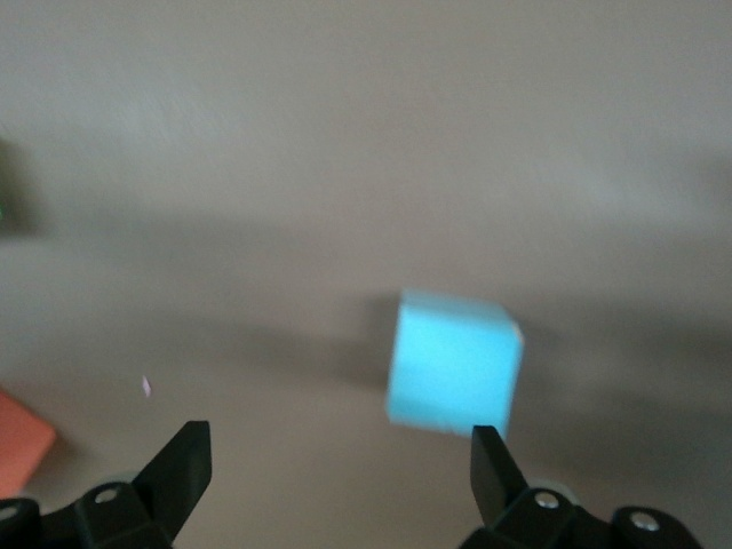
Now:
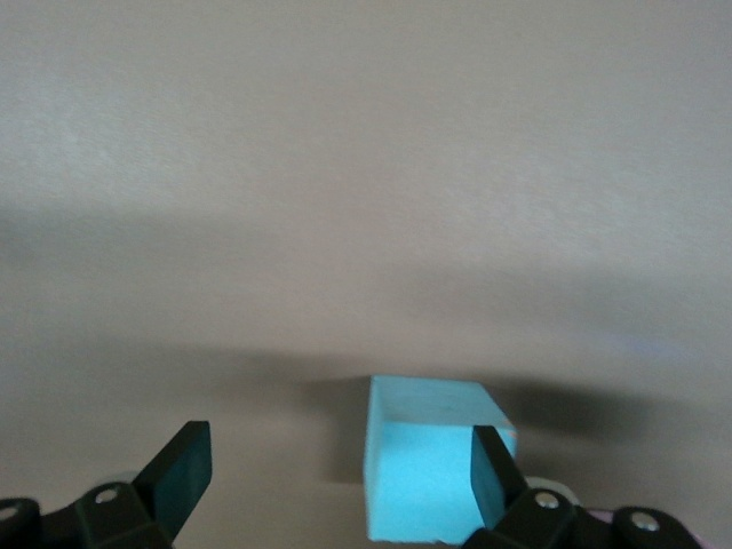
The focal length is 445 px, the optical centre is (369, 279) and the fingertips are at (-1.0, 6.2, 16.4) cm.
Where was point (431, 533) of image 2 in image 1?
[443, 414]
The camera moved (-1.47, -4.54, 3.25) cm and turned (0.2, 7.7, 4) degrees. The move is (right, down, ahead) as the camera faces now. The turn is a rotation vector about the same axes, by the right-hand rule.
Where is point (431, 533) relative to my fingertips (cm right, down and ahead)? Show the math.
Same point in image 1: (443, 414)
Lens distortion: small
Corrected for the turn = (443, 414) rotated by (-0.2, -7.7, -4) degrees = (392, 410)
Parallax in y = 410 − 533 = -123 px
Pixels from centre = 410 − 279 = 131 px
Depth = (focal length × move down − pixels from centre × move ahead) / parallax = (445 × (-4.54) − 131 × 3.25) / (-123) = (-2020.3 − 425.75) / (-123) = -2446.05 / (-123) = 19.9 cm
Right of the camera = (x − centre x) × depth / focal length = (431 − 369) × 19.9 / 445 = 2.8 cm
Down from the camera = (y − centre y) × depth / focal length = (533 − 279) × 19.9 / 445 = 11.4 cm
From the fingertips = (right, down, depth) − fingertips = (2.8, 11.4, 19.9) − (-1.0, 6.2, 16.4) = (3.8, 5.2, 3.5) cm
Between the fingers? no
